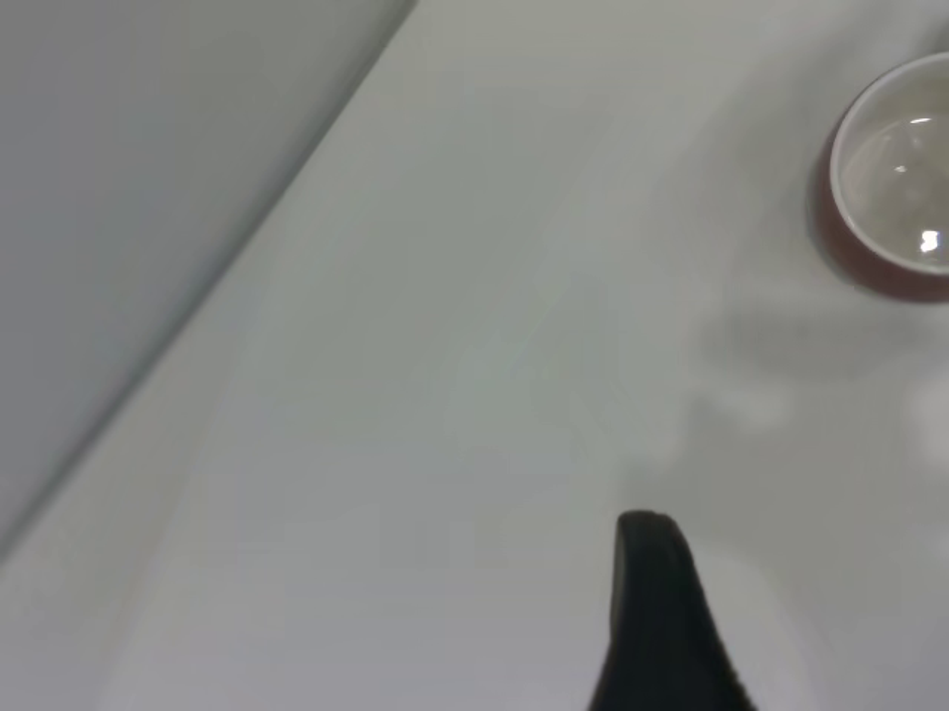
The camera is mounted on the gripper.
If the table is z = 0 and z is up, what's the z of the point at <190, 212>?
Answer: About 2 in
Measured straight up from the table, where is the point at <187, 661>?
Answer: About 0 in
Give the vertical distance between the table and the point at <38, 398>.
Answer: About 3 in
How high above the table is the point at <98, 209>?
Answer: About 4 in
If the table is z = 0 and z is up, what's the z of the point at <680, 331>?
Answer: About 0 in
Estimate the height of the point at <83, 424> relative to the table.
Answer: About 1 in
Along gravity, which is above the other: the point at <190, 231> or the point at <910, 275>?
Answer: The point at <190, 231>
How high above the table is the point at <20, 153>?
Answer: About 6 in
